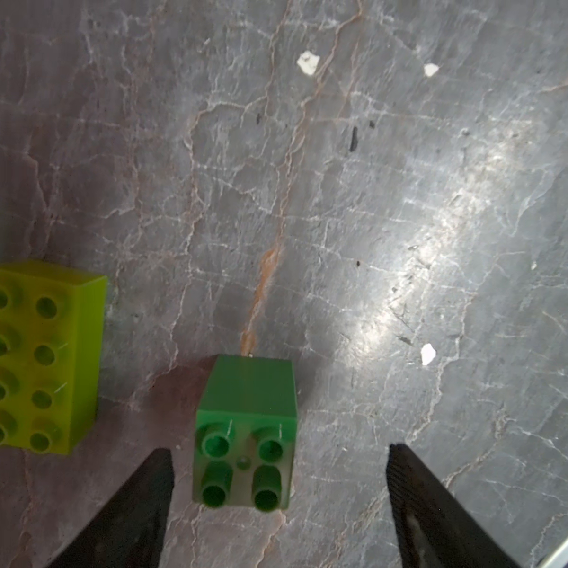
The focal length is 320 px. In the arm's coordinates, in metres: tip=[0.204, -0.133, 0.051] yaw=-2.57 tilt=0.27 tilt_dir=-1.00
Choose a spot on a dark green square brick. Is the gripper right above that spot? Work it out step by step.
Dark green square brick: pixel (244, 433)
Going straight down, the gripper lands at: (281, 457)
Error right in the image ≈ -0.011 m
Error up in the image ≈ 0.007 m
Image right, in the arm's axes = (cos(yaw), sin(yaw)) = (cos(-2.57), sin(-2.57)) = (-0.841, -0.541)
Image up, in the arm's axes = (-sin(yaw), cos(yaw)) = (0.541, -0.841)
Move = error right * image right + error up * image up = -0.011 * (-0.841, -0.541) + 0.007 * (0.541, -0.841) = (0.013, 0.000) m
Target = tip + move = (0.204, -0.133) + (0.013, 0.000) = (0.217, -0.133) m
Length of the move = sqrt(0.013^2 + 0.000^2) = 0.013 m
Lined up (within 0.02 m)? 0.013 < 0.02, so yes
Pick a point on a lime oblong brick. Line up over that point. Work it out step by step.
Lime oblong brick: pixel (40, 353)
Going straight down, the gripper lands at: (281, 457)
Error right in the image ≈ -0.083 m
Error up in the image ≈ 0.025 m
Image right, in the arm's axes = (cos(yaw), sin(yaw)) = (cos(-2.57), sin(-2.57)) = (-0.841, -0.541)
Image up, in the arm's axes = (-sin(yaw), cos(yaw)) = (0.541, -0.841)
Move = error right * image right + error up * image up = -0.083 * (-0.841, -0.541) + 0.025 * (0.541, -0.841) = (0.083, 0.024) m
Target = tip + move = (0.204, -0.133) + (0.083, 0.024) = (0.287, -0.109) m
Length of the move = sqrt(0.083^2 + 0.024^2) = 0.086 m
Lined up before moving (within 0.02 m)? 0.086 >= 0.02, so no
